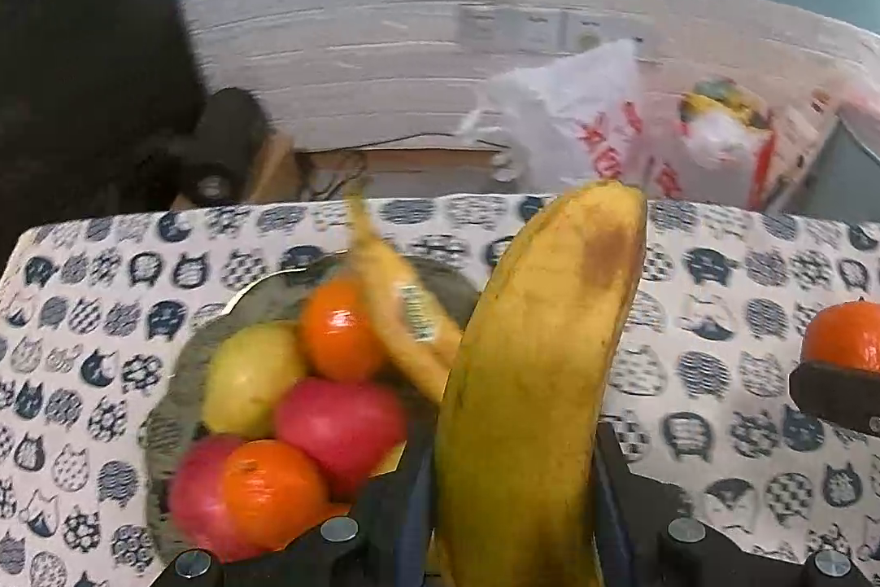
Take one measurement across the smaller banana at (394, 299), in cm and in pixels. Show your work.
Real span ~ 3.3 cm
Edges: (367, 320), (421, 280)
Span in pixels = sqrt((421 - 367)**2 + (320 - 280)**2) = 67 px
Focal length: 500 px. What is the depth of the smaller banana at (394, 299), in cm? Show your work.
Depth = focal length * real span / span in pixels = 500 * 3.3 / 67 = 24.6 cm
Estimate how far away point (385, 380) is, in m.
0.258
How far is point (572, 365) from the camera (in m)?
0.102
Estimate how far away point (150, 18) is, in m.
0.547
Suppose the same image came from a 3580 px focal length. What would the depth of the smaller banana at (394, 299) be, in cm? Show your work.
Depth = focal length * real span / span in pixels = 3580 * 3.3 / 67 = 176.3 cm
